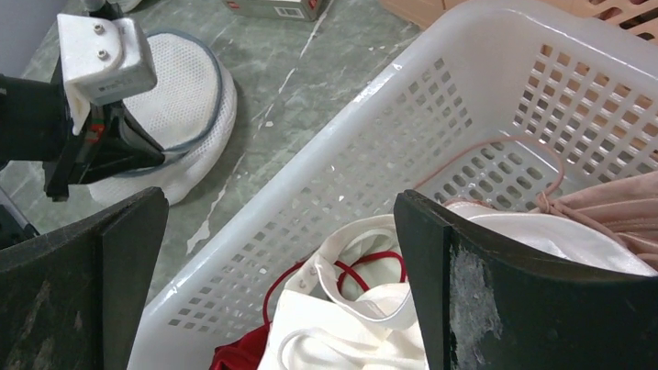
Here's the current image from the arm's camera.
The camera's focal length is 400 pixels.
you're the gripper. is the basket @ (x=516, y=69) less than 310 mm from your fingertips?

Yes

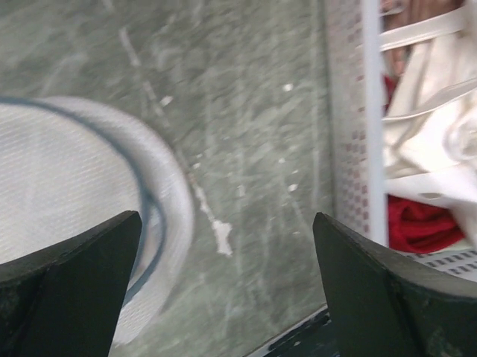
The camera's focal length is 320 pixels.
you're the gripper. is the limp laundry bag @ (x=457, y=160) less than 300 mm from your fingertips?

Yes

